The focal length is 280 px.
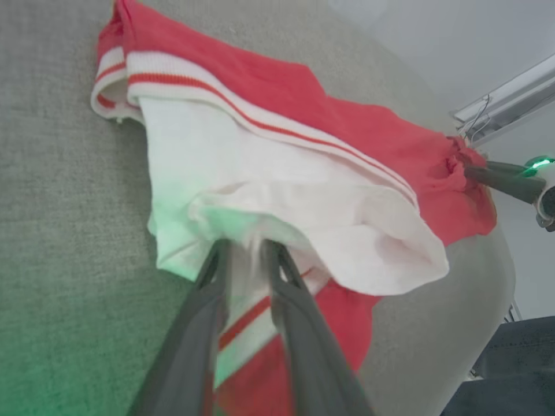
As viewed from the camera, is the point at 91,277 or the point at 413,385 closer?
the point at 91,277

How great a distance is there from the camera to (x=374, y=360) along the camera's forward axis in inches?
7.39

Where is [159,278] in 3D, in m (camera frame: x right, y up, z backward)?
(-0.048, -0.029, -0.110)

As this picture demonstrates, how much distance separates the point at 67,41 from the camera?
12.1 cm

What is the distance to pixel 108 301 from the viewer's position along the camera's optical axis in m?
0.096

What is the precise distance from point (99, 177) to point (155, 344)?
0.228ft

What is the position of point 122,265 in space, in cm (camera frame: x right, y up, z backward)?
(-5.9, -2.2, -10.3)

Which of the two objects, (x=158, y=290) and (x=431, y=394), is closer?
(x=158, y=290)

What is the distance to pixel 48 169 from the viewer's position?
0.318 ft

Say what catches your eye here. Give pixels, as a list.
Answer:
- red garment (289,98)

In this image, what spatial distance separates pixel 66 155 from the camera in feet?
0.337

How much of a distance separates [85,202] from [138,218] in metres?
0.020

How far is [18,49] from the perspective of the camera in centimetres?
10.5

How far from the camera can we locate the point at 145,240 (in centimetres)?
11.1

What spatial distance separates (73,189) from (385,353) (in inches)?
8.38

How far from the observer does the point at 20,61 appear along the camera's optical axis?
0.104 m

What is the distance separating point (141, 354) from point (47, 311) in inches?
1.39

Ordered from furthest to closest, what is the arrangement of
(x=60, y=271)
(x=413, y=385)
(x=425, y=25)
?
(x=425, y=25) → (x=413, y=385) → (x=60, y=271)
